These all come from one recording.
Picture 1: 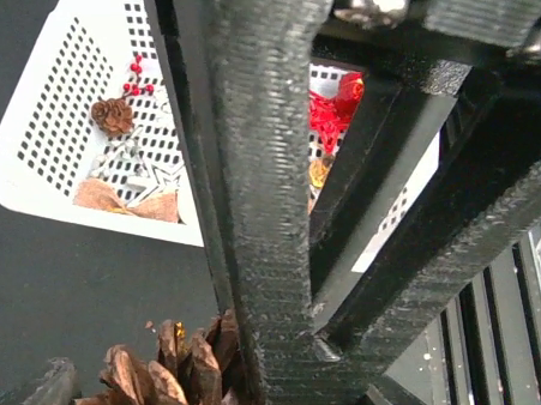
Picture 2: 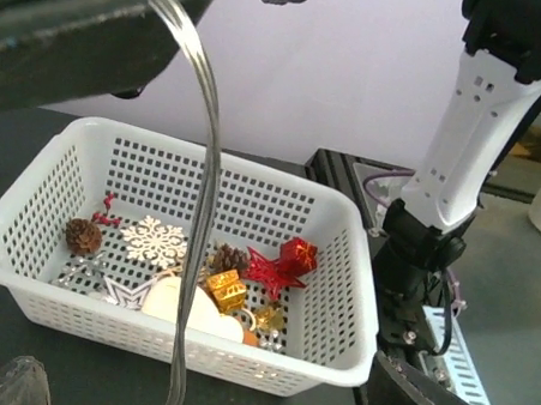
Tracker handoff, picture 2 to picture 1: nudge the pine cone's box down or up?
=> up
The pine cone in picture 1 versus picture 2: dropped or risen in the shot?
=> risen
